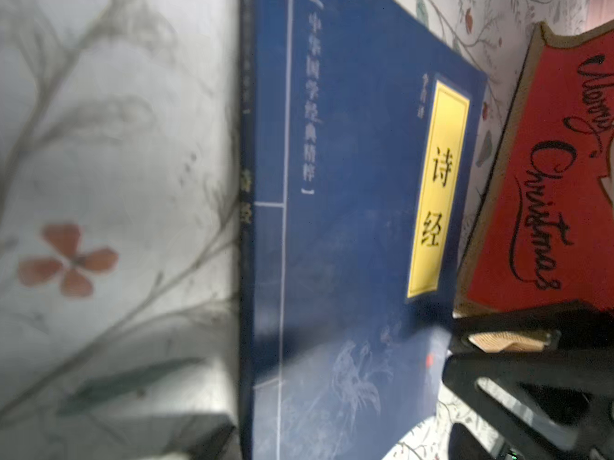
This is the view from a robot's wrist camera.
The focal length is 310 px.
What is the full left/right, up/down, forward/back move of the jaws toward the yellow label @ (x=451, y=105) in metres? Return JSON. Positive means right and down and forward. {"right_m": 0.052, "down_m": -0.085, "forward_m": 0.102}
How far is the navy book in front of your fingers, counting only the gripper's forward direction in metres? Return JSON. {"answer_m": 0.056}
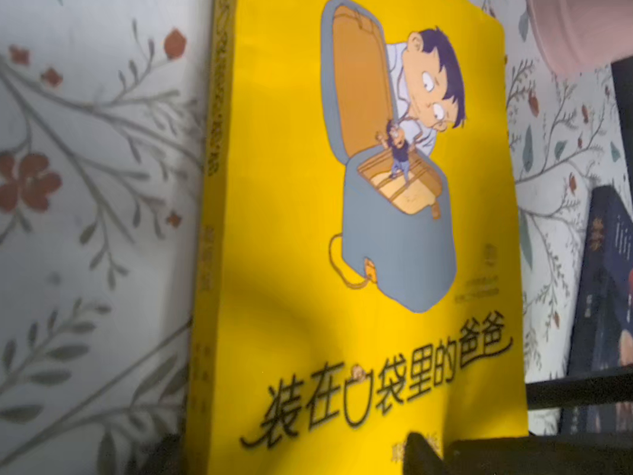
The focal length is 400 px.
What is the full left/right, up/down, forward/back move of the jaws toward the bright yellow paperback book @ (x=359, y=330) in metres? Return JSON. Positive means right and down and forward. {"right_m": 0.020, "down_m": -0.012, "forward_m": 0.028}
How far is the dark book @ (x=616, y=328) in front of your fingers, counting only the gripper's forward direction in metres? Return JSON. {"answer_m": 0.158}
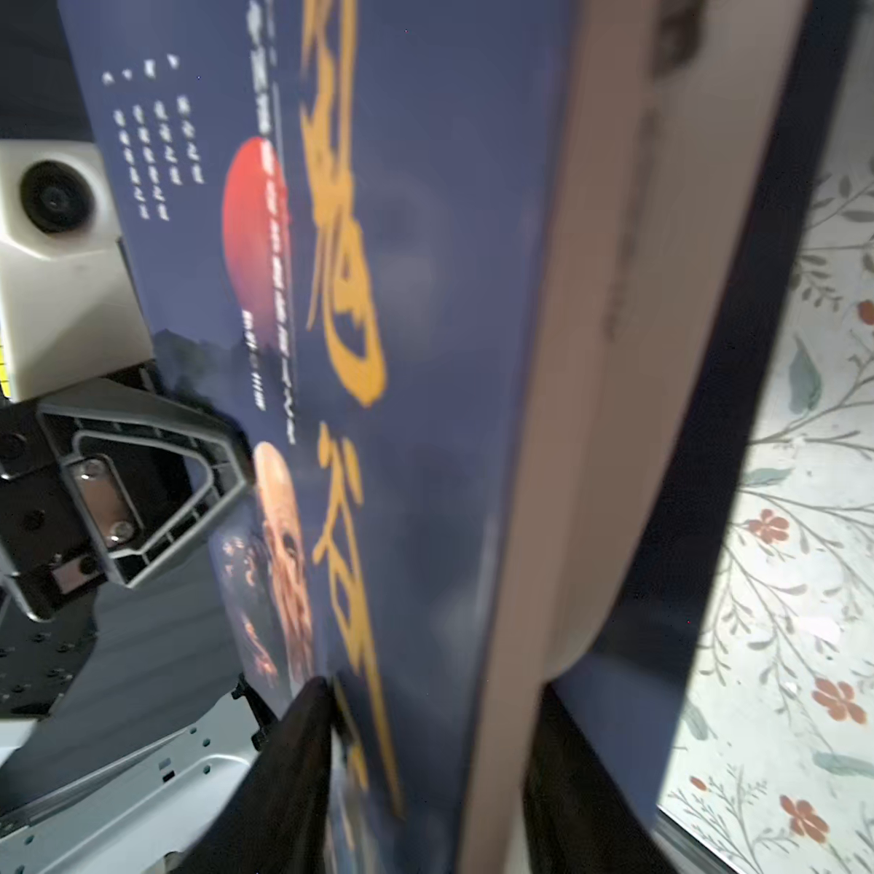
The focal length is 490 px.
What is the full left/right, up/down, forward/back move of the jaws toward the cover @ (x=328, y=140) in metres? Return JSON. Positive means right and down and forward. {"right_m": -0.013, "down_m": -0.090, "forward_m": 0.005}
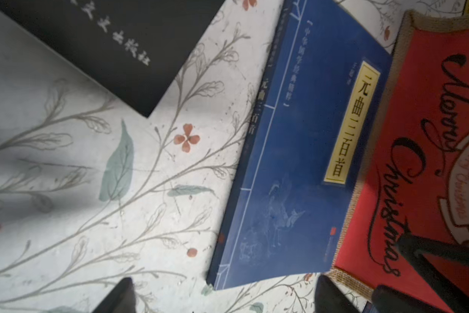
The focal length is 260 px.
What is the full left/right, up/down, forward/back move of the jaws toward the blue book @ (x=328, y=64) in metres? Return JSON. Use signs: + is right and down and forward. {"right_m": 0.071, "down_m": -0.055, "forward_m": 0.114}
